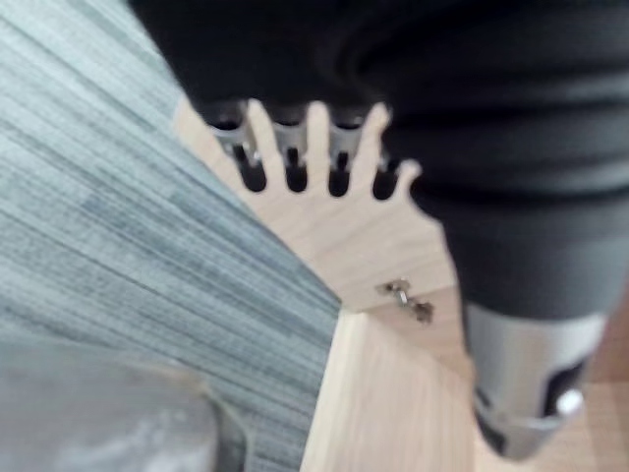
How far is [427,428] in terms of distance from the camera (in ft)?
1.694

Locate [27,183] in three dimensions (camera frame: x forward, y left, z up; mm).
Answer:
(348, 348, 69)

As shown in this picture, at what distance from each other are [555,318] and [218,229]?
1.565 feet

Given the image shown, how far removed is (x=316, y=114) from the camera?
1.037 ft

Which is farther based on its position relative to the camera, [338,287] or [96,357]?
[338,287]

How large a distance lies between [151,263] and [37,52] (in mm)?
330

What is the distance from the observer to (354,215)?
385 millimetres

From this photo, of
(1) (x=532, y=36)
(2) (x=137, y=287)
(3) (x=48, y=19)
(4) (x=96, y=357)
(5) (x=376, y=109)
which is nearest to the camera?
(1) (x=532, y=36)

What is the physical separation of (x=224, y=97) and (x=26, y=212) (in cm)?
40.9

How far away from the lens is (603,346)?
1.347ft

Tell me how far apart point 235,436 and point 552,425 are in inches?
16.40

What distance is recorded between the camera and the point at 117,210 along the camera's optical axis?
399mm

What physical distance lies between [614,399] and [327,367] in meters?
0.457

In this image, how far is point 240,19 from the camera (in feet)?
0.178

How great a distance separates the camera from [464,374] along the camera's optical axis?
607 mm

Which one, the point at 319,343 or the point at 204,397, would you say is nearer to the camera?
the point at 204,397

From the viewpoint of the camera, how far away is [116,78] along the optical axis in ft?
1.519

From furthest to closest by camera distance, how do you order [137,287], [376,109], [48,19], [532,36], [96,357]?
[48,19] > [137,287] > [96,357] > [376,109] > [532,36]

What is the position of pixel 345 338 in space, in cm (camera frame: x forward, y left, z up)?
(52.3, -4.0, -17.0)

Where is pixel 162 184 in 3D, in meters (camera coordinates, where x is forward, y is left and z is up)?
(0.451, 0.242, 0.087)

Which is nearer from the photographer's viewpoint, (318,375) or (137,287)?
(137,287)

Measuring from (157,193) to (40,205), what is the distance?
0.131 metres

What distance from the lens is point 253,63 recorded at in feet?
0.211
